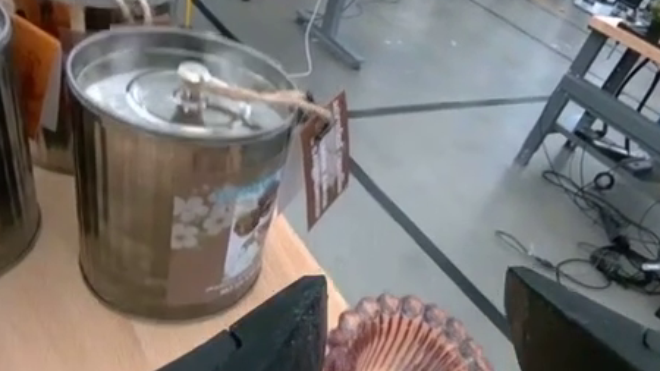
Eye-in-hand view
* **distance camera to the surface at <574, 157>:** 2.9m
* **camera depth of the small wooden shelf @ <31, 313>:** 0.2m
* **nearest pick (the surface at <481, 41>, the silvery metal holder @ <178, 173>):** the silvery metal holder @ <178, 173>
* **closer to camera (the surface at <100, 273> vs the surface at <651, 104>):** the surface at <100, 273>
